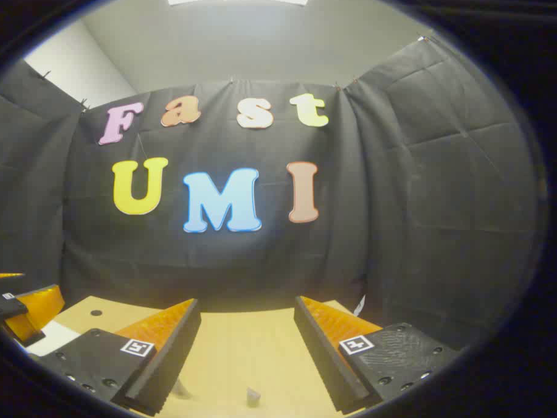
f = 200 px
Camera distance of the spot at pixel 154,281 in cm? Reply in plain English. In this image, the depth of the spot at pixel 154,281 is roughly 65.9 cm.
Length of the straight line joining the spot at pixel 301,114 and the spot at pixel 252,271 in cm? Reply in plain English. The Euclidean distance from the spot at pixel 301,114 to the spot at pixel 252,271 measures 93.5 cm.
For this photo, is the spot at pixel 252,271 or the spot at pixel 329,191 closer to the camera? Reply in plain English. In this photo, of the spot at pixel 252,271 and the spot at pixel 329,191, the one closer to the camera is the spot at pixel 252,271.
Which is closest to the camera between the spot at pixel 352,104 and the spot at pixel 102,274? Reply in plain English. When the spot at pixel 352,104 and the spot at pixel 102,274 are compared by distance to the camera, the closer is the spot at pixel 102,274.
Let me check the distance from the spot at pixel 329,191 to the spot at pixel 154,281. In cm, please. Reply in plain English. The spot at pixel 329,191 and the spot at pixel 154,281 sit about 89.3 cm from each other.
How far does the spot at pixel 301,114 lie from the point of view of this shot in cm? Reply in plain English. The spot at pixel 301,114 sits 98.9 cm from the camera.
